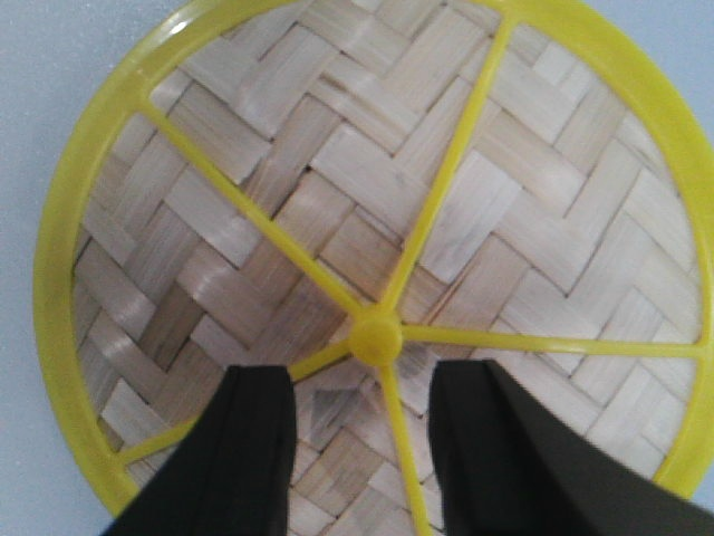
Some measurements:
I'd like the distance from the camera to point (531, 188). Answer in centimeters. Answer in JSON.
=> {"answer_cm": 15}
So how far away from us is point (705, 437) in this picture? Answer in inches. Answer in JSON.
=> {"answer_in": 7}
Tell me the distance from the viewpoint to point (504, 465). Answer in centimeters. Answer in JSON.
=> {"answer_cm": 9}
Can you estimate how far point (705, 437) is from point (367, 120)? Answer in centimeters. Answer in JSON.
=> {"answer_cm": 14}
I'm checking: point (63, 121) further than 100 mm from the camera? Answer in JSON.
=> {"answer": true}
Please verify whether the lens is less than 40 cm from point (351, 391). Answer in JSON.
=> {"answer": true}
